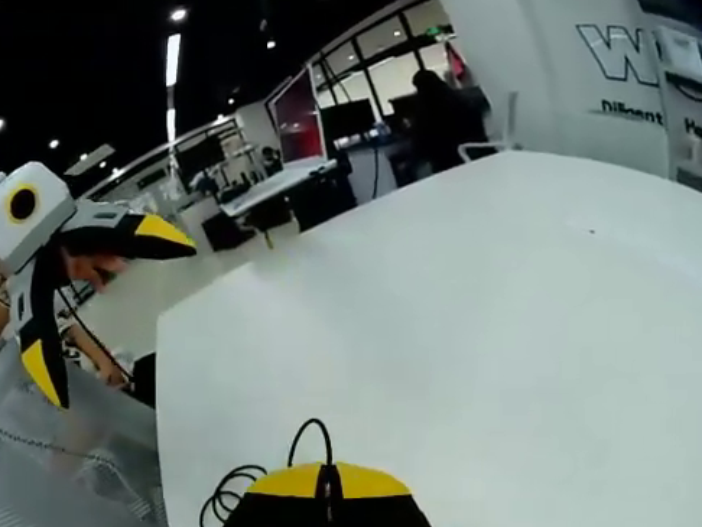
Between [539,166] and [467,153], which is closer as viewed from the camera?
[539,166]

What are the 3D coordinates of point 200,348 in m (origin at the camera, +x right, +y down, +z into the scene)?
(-0.193, 0.105, 0.345)

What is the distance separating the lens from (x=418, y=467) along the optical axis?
0.155 meters

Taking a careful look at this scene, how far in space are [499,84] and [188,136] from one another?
462.4 centimetres

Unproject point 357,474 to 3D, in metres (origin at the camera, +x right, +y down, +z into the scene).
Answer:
(0.003, 0.068, 0.082)

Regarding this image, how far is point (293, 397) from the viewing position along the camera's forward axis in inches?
9.26

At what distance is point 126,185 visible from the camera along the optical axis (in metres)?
3.970

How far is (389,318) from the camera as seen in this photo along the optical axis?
29.8 centimetres

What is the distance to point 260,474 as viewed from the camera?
17.2 cm

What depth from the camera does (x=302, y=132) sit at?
28.09 inches

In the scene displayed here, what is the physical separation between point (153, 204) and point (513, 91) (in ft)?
16.249

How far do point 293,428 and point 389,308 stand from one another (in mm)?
157

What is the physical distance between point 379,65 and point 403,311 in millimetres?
3875

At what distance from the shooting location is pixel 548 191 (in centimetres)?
50.4

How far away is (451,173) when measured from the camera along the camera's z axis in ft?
2.498

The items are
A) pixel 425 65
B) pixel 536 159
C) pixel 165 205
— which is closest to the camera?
pixel 536 159

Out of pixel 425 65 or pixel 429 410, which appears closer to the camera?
pixel 429 410
